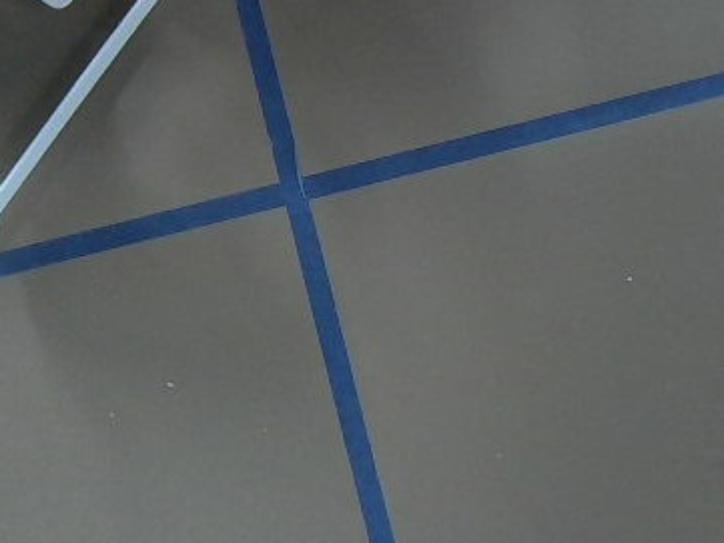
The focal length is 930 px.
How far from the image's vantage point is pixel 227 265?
0.380 m

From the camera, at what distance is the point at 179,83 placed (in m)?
0.380

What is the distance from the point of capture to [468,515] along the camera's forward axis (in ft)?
1.248

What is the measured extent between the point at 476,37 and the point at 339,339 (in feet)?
0.450

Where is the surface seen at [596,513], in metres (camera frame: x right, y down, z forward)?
(0.096, 0.099, 0.382)

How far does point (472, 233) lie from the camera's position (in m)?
0.382

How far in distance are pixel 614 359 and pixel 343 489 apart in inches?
4.82

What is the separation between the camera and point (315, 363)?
0.380 metres

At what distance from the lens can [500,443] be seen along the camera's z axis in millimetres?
381

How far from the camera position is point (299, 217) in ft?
1.248

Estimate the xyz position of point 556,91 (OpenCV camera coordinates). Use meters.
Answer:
(0.081, -0.075, 0.384)

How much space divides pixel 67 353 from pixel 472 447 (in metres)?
0.167

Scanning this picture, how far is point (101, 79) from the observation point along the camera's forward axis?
37.9 centimetres

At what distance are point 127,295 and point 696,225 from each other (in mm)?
235

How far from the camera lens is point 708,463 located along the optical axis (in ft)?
1.256

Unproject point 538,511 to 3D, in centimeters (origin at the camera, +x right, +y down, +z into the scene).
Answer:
(7.2, 9.8, 38.1)

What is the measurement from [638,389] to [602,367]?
0.057 feet

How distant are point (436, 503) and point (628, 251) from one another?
0.130 m
